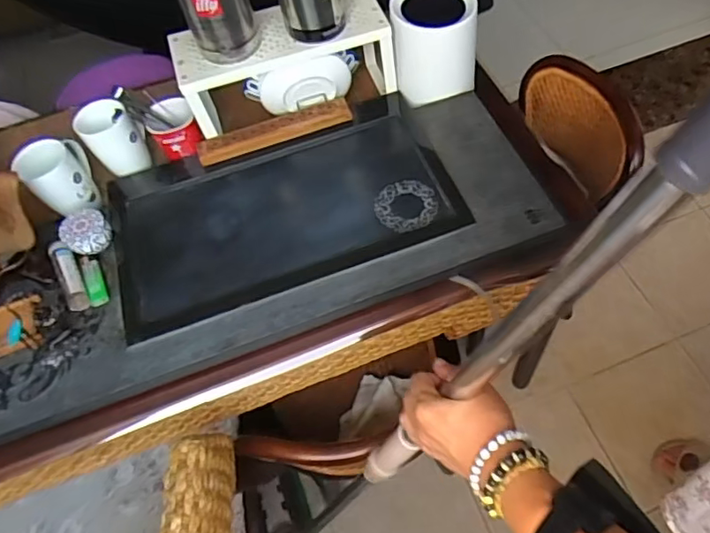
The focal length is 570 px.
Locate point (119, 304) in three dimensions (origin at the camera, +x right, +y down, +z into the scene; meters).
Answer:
(-0.306, 0.050, 0.780)

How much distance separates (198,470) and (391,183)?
0.455m

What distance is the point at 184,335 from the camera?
739mm

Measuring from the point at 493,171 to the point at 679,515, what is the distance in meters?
0.504

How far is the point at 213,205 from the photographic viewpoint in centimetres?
86.7

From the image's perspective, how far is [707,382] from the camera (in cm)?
120.5

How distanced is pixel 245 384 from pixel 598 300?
3.248ft

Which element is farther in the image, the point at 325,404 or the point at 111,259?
the point at 325,404

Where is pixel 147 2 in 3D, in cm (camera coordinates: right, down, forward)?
(-49.1, -63.3, 141.0)

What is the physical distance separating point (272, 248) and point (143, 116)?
299 mm

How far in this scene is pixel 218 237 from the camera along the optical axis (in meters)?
0.825

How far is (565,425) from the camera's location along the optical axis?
1187 millimetres

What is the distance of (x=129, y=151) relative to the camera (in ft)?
2.911

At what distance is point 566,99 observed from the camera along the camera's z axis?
1060mm

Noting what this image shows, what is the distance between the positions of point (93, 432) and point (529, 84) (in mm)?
947

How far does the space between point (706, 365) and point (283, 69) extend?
3.702 feet

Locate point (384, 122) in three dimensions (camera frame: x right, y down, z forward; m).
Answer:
(0.050, -0.228, 0.894)

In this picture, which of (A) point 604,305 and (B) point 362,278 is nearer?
(B) point 362,278

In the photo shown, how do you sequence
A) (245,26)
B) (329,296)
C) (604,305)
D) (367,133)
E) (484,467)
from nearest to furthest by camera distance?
(484,467), (329,296), (245,26), (367,133), (604,305)

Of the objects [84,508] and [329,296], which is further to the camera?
[84,508]

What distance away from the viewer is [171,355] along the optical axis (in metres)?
0.725

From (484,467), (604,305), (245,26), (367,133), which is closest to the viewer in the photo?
(484,467)

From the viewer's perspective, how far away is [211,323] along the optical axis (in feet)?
2.424
